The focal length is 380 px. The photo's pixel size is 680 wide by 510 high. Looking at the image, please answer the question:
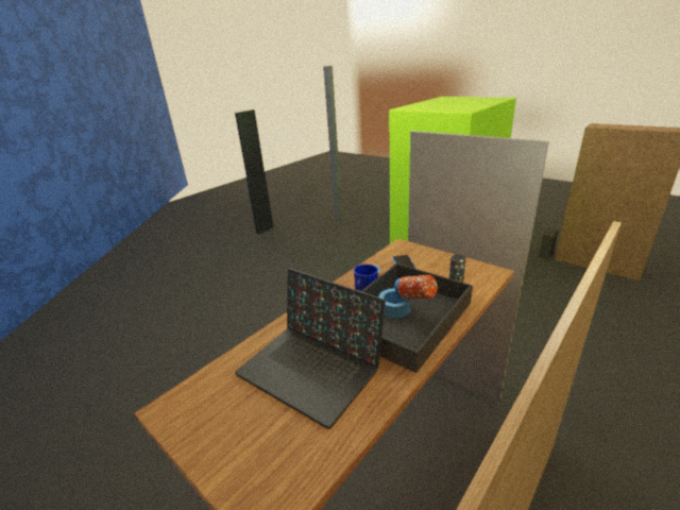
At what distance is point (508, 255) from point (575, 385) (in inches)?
38.70

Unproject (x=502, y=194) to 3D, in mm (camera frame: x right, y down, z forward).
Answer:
(648, -240, 1523)

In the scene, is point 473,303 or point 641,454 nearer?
point 473,303

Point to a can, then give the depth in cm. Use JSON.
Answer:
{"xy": [457, 267], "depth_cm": 134.6}

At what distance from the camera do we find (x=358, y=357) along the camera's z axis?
1.104 m

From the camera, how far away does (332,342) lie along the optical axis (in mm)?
1151

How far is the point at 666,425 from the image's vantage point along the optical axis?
1794 millimetres

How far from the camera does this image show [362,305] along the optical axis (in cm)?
105.2

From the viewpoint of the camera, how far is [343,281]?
1.518 metres

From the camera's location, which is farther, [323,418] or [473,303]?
[473,303]

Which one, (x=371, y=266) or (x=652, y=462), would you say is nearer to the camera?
(x=371, y=266)

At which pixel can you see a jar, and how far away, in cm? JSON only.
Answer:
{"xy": [415, 287], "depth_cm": 120.7}

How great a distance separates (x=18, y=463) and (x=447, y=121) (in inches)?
115.39

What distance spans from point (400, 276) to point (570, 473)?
1.143 m

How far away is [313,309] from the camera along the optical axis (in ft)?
3.820

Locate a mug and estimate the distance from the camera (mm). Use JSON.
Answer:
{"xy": [364, 279], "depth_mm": 1371}

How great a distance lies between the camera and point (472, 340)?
6.267ft

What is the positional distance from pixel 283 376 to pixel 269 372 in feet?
0.151

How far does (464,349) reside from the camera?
1.964m

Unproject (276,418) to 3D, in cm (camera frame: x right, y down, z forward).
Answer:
(-16.0, 41.2, 96.0)
